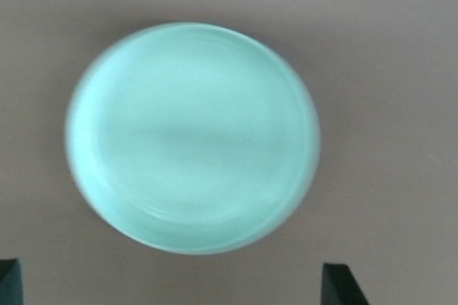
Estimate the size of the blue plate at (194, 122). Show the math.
Real size ≈ 20.4 cm
Edge pixels: (65, 138), (317, 138)
Size in the image = 317 - 65 = 252 px
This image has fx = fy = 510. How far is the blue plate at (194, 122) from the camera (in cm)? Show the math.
Distance = focal length × real size / size in the image = 510 × 20.4 / 252 = 41.3 cm
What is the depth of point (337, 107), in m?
0.428
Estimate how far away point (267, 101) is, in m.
0.422
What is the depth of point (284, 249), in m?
0.461
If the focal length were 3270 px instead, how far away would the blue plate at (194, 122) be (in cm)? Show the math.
Distance = focal length × real size / size in the image = 3270 × 20.4 / 252 = 264.7 cm
